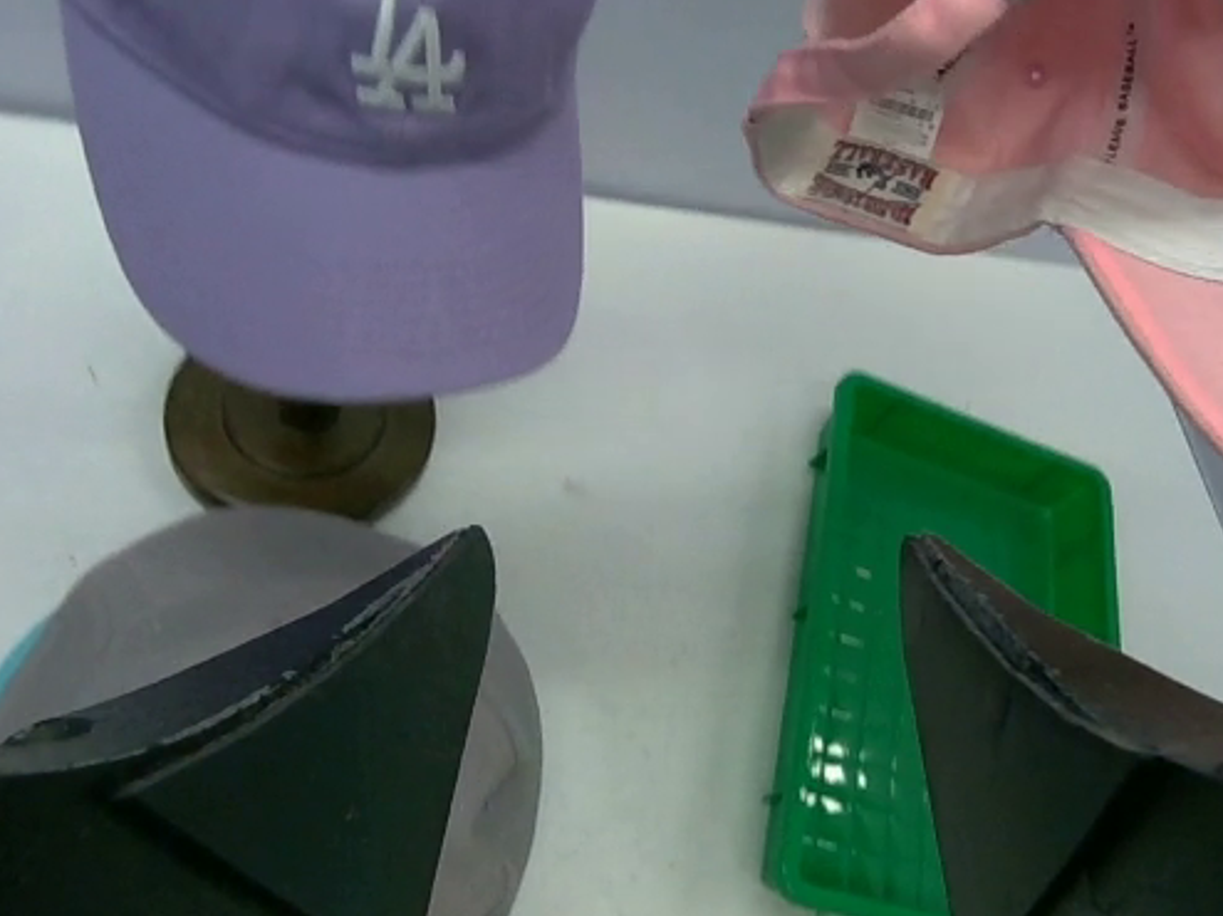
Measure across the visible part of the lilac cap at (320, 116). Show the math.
Physical size ~ 15.1 cm
Opposite edges: (77, 116), (575, 116)
Size in pixels = 575 - 77 = 498 px
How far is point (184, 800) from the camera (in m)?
0.07
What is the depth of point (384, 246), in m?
0.29
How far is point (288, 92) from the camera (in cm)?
26.8
